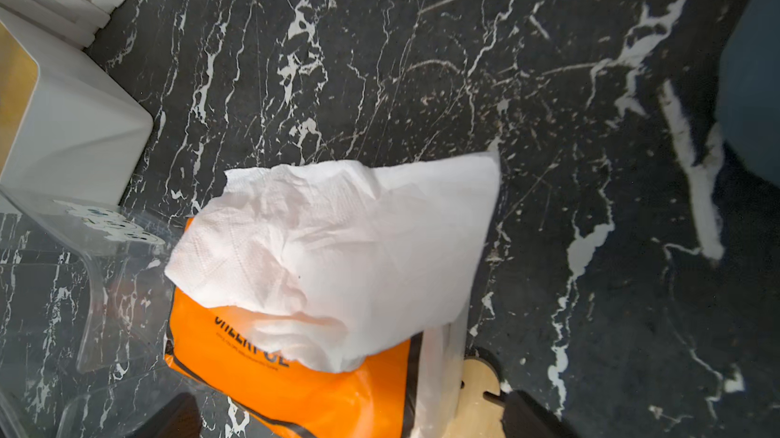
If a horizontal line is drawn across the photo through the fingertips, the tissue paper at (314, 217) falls above it.
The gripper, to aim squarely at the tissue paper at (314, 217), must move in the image up.
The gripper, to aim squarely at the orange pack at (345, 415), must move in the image down.
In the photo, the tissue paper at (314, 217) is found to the left of the gripper.
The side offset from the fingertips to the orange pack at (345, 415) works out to 0.4 cm to the left.
